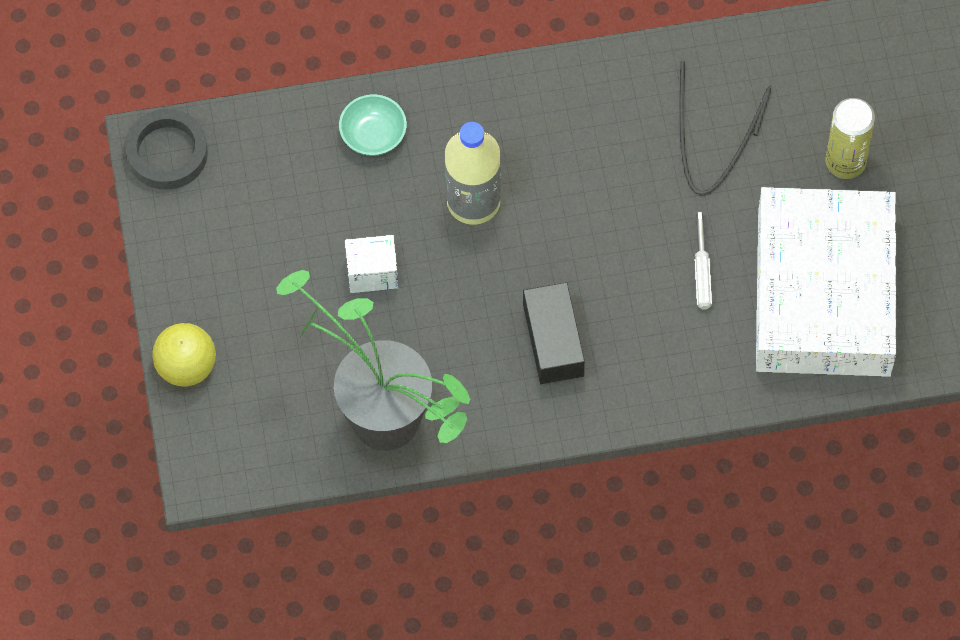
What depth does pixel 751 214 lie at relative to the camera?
4877 mm

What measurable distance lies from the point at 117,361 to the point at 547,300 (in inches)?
39.76

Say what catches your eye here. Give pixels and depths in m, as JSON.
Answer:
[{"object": "can", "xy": [850, 138], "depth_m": 4.786}]

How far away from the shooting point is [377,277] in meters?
4.802

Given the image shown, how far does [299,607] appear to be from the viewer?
541.3 centimetres

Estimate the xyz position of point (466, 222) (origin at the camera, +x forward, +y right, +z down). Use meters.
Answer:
(4.872, -0.017, -0.125)

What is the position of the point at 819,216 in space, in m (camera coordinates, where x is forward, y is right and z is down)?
(4.797, 0.430, -0.131)

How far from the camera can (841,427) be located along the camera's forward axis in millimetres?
5518

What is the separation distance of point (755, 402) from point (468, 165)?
46.9 cm

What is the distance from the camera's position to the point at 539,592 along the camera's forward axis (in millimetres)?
5419

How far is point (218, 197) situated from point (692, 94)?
63.3 cm

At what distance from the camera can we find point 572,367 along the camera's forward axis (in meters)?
4.753

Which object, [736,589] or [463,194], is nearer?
[463,194]

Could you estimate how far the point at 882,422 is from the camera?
5.520m

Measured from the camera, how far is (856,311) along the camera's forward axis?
4743mm

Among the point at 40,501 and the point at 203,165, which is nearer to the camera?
the point at 203,165

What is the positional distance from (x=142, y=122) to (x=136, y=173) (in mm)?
70
